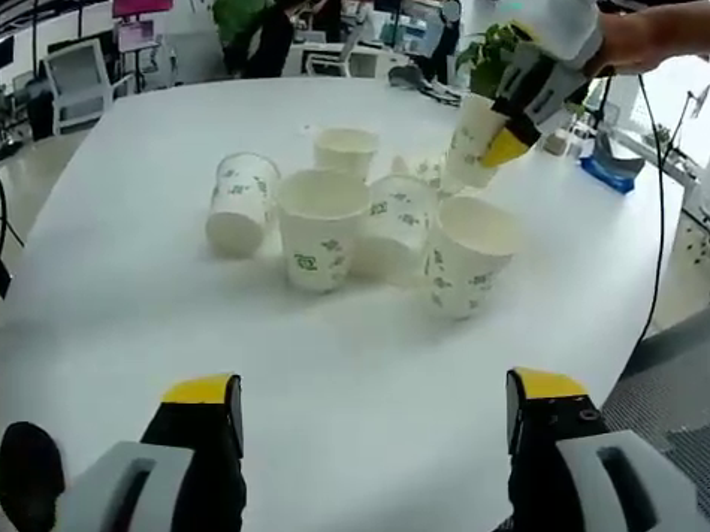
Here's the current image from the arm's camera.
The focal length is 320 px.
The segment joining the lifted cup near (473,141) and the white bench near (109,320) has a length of 0.371 m.
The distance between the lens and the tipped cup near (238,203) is 0.253 m.
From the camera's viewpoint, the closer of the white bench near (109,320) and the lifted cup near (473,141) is the white bench.
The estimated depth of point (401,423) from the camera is 0.186 m.
